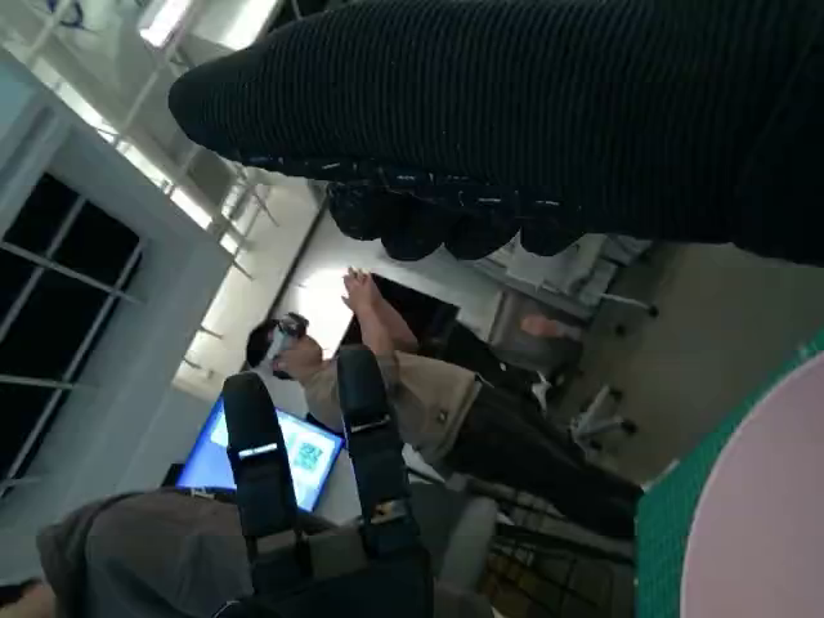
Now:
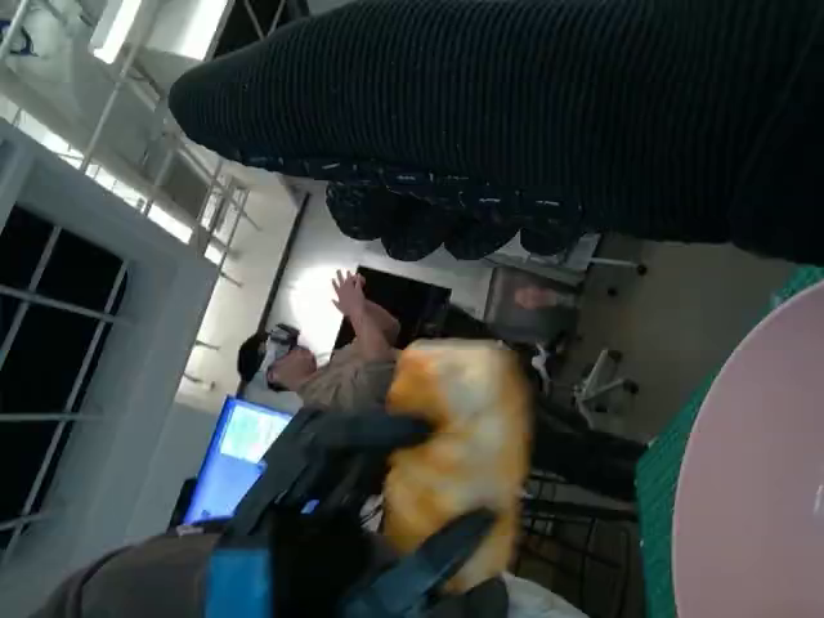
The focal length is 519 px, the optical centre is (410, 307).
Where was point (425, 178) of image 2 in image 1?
on the gripper
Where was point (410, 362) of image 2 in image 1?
moved
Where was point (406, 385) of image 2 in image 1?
moved
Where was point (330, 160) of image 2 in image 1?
on the gripper
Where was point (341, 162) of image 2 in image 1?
on the gripper
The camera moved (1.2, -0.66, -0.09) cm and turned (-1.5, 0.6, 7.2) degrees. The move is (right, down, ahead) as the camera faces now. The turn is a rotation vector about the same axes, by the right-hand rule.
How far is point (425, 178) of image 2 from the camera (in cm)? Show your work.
Same point in image 1: it moves with the camera, so can't triangulate
Depth by eye ≈ 10.9 cm
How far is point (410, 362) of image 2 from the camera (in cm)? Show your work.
Same point in image 1: it moved, so can't triangulate
Depth by eye ≈ 22.5 cm
